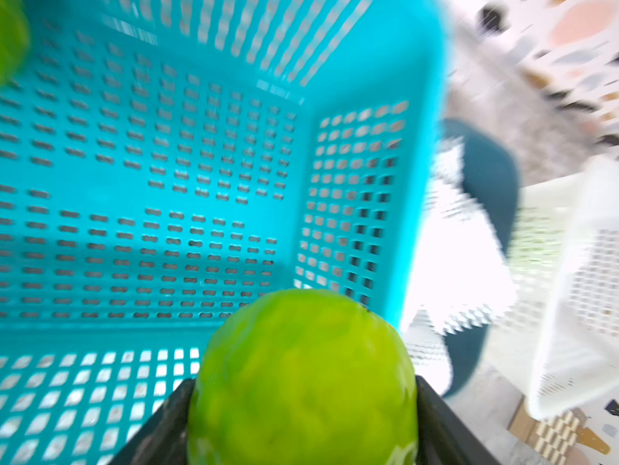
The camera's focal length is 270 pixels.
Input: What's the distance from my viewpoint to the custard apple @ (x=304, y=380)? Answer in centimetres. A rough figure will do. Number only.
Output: 6
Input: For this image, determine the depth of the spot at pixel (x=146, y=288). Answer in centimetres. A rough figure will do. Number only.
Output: 19
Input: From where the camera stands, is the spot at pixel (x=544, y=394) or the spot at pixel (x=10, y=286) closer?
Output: spot at pixel (x=10, y=286)
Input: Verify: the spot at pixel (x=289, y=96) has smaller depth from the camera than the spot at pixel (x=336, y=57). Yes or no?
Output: no
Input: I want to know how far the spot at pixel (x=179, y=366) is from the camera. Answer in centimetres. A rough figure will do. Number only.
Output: 18
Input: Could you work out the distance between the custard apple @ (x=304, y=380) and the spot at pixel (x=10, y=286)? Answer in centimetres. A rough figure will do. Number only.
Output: 20
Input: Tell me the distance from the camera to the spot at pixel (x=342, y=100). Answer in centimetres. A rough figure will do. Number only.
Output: 20
